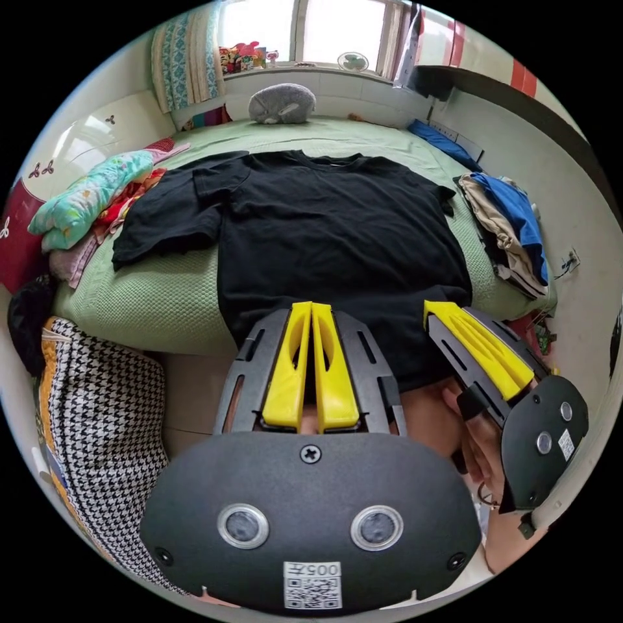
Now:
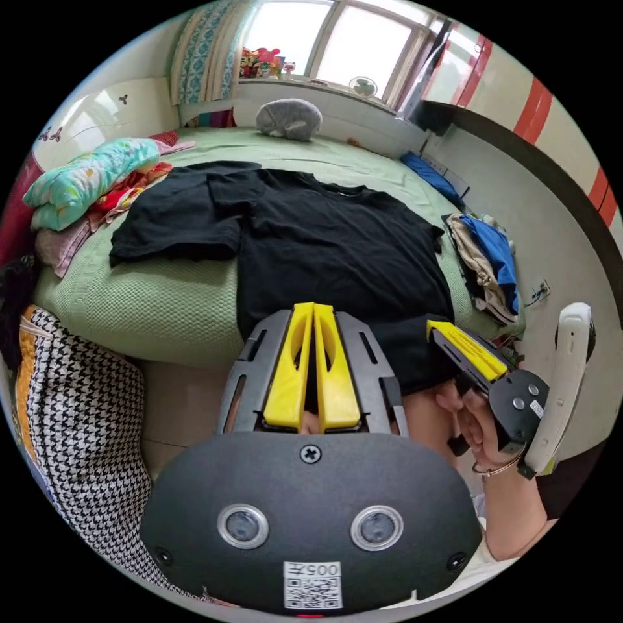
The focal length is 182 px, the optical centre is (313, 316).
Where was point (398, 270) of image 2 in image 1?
[397, 235]
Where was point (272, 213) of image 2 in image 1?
[254, 195]
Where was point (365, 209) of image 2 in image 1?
[360, 177]
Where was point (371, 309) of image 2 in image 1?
[362, 281]
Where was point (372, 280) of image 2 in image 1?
[363, 249]
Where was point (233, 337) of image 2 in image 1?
[217, 322]
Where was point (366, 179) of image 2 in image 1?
[364, 148]
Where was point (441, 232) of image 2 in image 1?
[451, 192]
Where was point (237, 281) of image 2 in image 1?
[217, 266]
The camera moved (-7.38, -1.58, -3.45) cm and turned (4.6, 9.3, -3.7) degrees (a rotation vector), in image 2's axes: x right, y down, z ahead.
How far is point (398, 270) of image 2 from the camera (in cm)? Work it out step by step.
In image 1: (397, 235)
Lens distortion: too large to triangulate
Depth by eye ≈ 37.8 cm
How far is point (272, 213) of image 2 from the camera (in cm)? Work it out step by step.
In image 1: (254, 195)
Lens distortion: too large to triangulate
Depth by eye ≈ 36.1 cm
